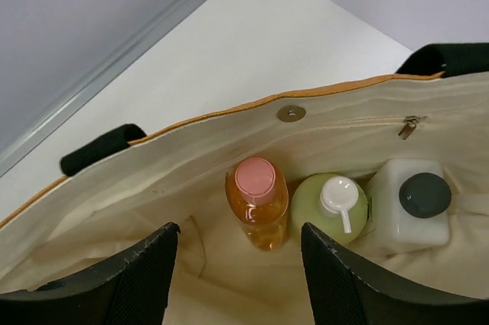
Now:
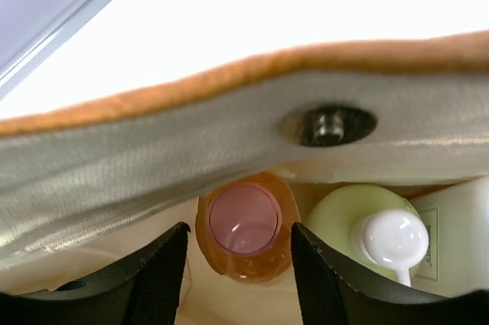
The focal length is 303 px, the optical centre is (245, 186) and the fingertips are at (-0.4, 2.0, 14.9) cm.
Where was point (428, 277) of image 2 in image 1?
[371, 230]
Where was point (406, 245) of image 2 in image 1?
[343, 193]
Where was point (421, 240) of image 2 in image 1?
[352, 189]
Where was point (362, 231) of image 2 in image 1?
[320, 194]
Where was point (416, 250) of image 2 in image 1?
[350, 197]
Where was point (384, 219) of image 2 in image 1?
[331, 182]
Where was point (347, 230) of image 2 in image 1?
[314, 199]
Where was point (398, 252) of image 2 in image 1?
[339, 199]
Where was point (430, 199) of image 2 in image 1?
[370, 181]
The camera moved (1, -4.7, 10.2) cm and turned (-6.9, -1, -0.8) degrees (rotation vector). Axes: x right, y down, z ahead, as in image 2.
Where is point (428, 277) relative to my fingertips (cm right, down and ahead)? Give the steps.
Same point in image 1: (371, 230)
Lens distortion: small
With the camera's turn undone = (371, 230) rotated by (6.9, 1, 0.8) degrees = (376, 195)
Shift in y = 195 − 277 = -82 px
Pixels from centre = 195 − 186 = 9 px
Depth = (focal length × move down − pixels from centre × move ahead) ÷ shift = (303 × (-4.7) − 9 × 10.2) ÷ (-82) = (-1424.1 − 91.8) ÷ (-82) = -1515.9 ÷ (-82) = 18.5 cm
Right of the camera ≈ 11.4 cm
Down from the camera ≈ 5.6 cm
Offset = (right, down, depth) − fingertips = (11.4, 5.6, 18.5) − (-0.4, 2.0, 14.9) = (11.8, 3.6, 3.6) cm
Between the fingers? no
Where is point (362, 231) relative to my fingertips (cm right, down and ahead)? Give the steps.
Same point in image 1: (320, 194)
Lens distortion: small
With the camera's turn undone = (320, 194) rotated by (6.9, 1, 0.8) degrees = (326, 158)
Shift in y = 158 − 231 = -73 px
Pixels from centre = 158 − 186 = -28 px
Depth = (focal length × move down − pixels from centre × move ahead) ÷ shift = (303 × (-4.7) − (-28) × 10.2) ÷ (-73) = (-1424.1 − (-285.6)) ÷ (-73) = -1138.5 ÷ (-73) = 15.6 cm
Right of the camera = (x − centre x) × depth ÷ focal length = (362 − 245) × 15.6 ÷ 303 = 6.0 cm
Down from the camera = (y − centre y) × depth ÷ focal length = (231 − 186) × 15.6 ÷ 303 = 2.3 cm
Offset = (right, down, depth) − fingertips = (6.0, 2.3, 15.6) − (-0.4, 2.0, 14.9) = (6.4, 0.3, 0.7) cm
Between the fingers? no
